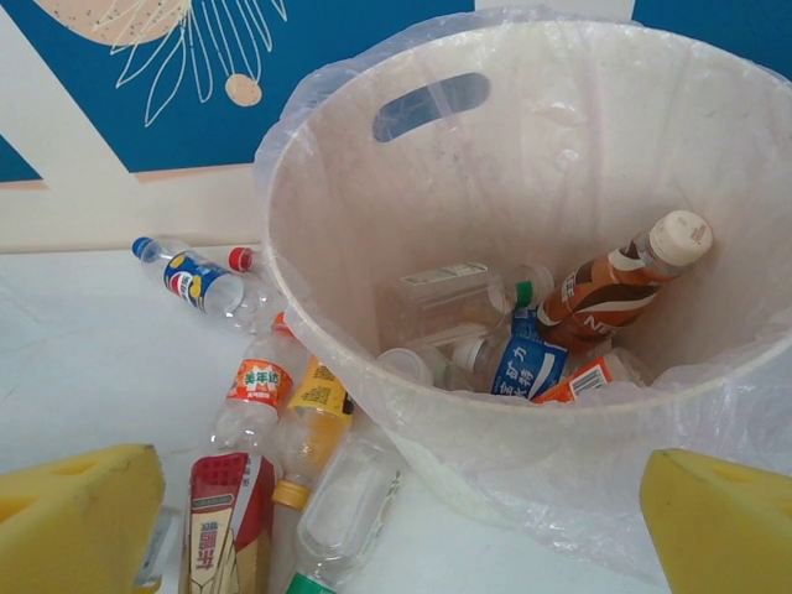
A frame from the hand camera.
> Given the bin seen at (510, 135), is the orange label seen at (262, 383) left or right of it in the image?
left
> From the gripper's fingertips, is the bottle seen at (609, 291) farther than 20cm away in a straight line? Write 1 for yes and 0 for no.
1
> which way does the bin seen at (510, 135) move in the image to get to the orange label seen at (262, 383), up or down?
down
